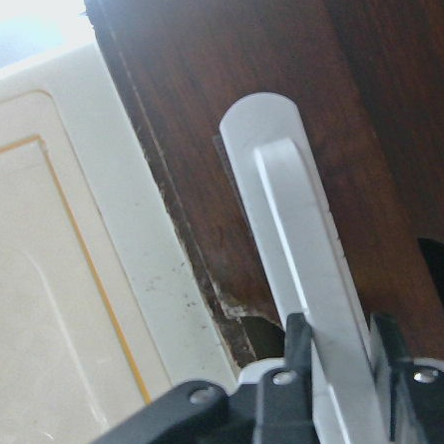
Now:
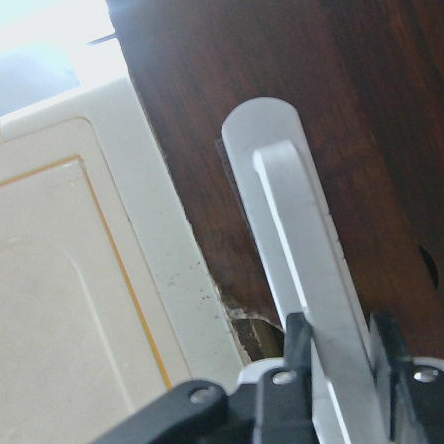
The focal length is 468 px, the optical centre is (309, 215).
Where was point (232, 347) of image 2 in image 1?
[223, 361]
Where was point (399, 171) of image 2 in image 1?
[419, 155]
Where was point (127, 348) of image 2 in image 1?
[100, 363]
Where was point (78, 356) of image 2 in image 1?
[44, 372]
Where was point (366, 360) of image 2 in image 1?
moved
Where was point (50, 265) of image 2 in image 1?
[8, 267]
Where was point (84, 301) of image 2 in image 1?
[49, 309]
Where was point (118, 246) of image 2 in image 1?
[87, 245]
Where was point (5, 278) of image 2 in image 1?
out of view
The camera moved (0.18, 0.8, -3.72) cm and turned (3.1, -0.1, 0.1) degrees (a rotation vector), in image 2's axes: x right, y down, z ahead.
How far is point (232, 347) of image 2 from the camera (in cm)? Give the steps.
Same point in image 1: (223, 361)
Lens distortion: small
Without the rotation = (223, 361) rotated by (-3.1, 0.1, -0.1) degrees = (223, 389)
Shift in y = 389 - 347 = 42 px
Pixels from centre = 389 - 215 = 174 px
Depth = (focal length * move down - pixels from centre * move ahead) / shift = (468 * 0.8 - 174 * (-3.72)) / 42 = (374.4 - (-647.28)) / 42 = 1021.68 / 42 = 24.3 cm
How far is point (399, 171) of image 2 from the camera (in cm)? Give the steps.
Same point in image 1: (419, 155)
Lens distortion: small
Without the rotation = (419, 155) rotated by (-3.1, 0.1, -0.1) degrees = (419, 180)
Shift in x = 419 - 399 = 20 px
Pixels from centre = 419 - 309 = 110 px
Depth = (focal length * move right - pixels from centre * move ahead) / shift = (468 * 0.18 - 110 * (-3.72)) / 20 = (84.24 - (-409.2)) / 20 = 493.44 / 20 = 24.7 cm
